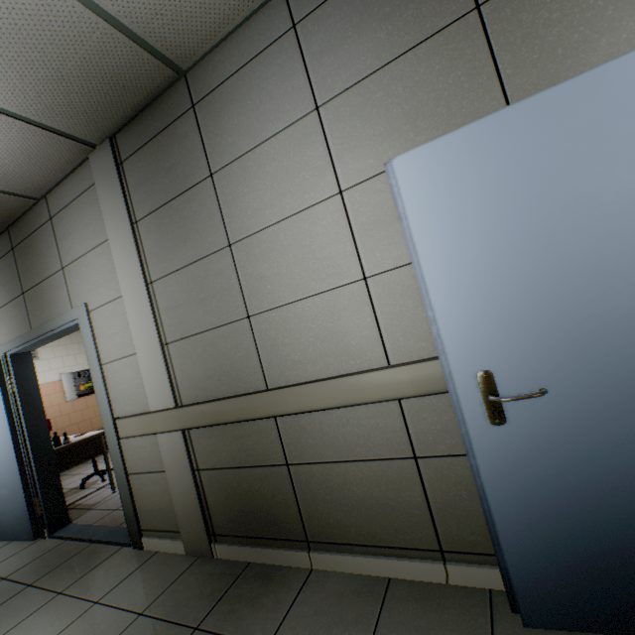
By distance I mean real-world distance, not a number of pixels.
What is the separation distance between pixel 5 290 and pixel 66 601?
3.09 metres

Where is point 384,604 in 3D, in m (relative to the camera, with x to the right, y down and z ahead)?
(0.34, 1.44, 1.60)

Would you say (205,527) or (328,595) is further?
(205,527)

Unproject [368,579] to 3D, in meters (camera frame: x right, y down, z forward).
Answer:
(0.29, 1.47, 1.77)

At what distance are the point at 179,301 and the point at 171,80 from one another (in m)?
1.48

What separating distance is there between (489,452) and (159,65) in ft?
9.28

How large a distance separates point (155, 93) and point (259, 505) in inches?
115

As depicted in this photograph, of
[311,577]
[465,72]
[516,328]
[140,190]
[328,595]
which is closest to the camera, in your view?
[516,328]

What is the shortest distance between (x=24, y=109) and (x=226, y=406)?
233 cm

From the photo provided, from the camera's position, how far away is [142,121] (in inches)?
92.4

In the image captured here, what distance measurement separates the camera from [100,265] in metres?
2.71

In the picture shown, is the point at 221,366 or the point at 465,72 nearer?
the point at 465,72

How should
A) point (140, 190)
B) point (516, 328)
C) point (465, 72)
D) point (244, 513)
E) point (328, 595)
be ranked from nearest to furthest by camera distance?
point (516, 328)
point (465, 72)
point (328, 595)
point (244, 513)
point (140, 190)

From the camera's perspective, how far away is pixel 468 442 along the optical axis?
4.55 ft

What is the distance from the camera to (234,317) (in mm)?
2113

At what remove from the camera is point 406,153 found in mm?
1354

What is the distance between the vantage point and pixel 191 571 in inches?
88.7

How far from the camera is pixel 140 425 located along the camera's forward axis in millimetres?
2557

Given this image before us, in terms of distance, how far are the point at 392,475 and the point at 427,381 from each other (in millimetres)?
586

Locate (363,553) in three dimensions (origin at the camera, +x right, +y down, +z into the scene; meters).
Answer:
(0.27, 1.36, 1.83)

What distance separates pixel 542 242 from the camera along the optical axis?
120 cm

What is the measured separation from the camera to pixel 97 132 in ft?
7.85

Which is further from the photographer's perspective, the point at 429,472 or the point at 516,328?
the point at 429,472
